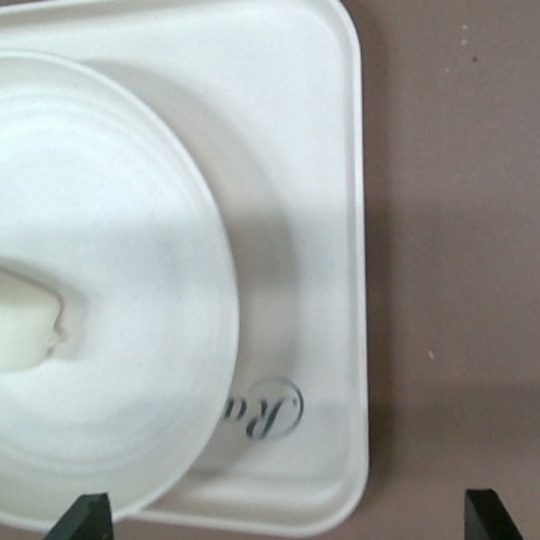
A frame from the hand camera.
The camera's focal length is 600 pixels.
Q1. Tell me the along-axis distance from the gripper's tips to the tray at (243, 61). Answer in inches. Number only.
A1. 3.5

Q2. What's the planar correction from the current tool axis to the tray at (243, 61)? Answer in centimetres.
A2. left 2.2 / up 13.8

